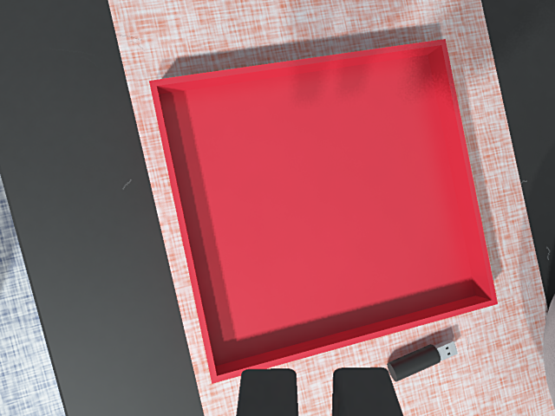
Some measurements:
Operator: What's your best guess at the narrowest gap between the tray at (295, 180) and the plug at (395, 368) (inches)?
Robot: 0.7 in.
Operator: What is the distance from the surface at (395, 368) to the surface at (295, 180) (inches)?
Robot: 4.8 in.
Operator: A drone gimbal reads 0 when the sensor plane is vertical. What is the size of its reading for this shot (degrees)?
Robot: 79 degrees.
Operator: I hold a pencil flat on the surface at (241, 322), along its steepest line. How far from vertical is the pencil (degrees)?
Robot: 90 degrees.
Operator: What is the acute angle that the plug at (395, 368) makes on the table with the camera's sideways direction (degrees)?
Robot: 19 degrees.
